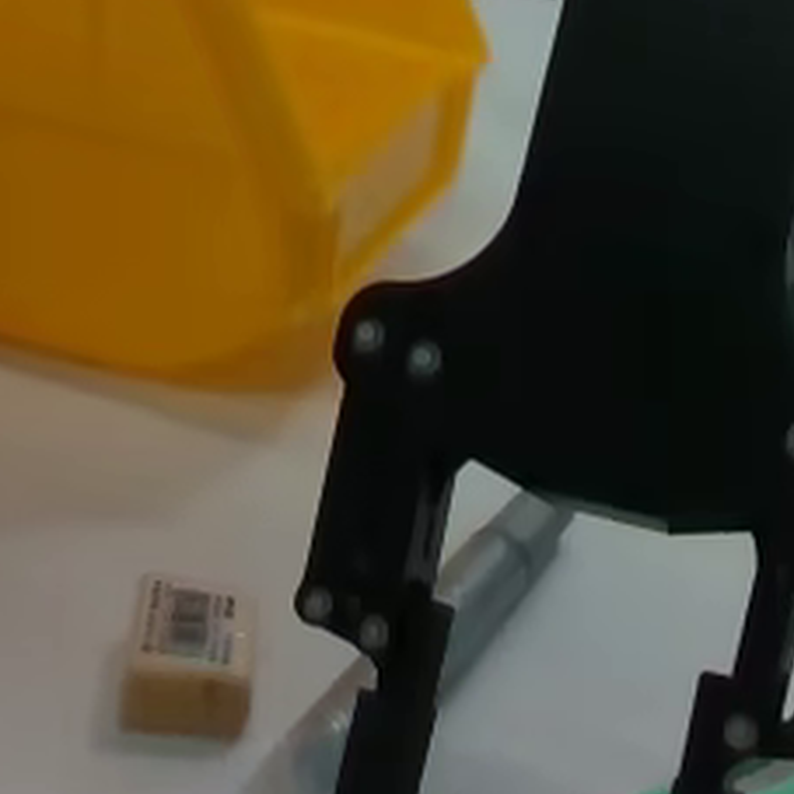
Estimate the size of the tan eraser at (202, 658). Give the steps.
Physical span ≈ 2.2 cm
Edges: (128, 651), (254, 664)
Span in pixels = √((254 - 128)² + (664 - 651)²) = 127 px
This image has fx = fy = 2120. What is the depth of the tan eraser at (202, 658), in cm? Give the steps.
Distance from the camera = focal length × physical span / span in pixels = 2120 × 2.2 / 127 = 36.7 cm
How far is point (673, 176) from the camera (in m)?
0.304
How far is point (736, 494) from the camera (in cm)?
29.9
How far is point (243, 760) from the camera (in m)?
0.369
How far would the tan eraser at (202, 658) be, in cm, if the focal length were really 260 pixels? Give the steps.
Distance from the camera = focal length × physical span / span in pixels = 260 × 2.2 / 127 = 4.5 cm
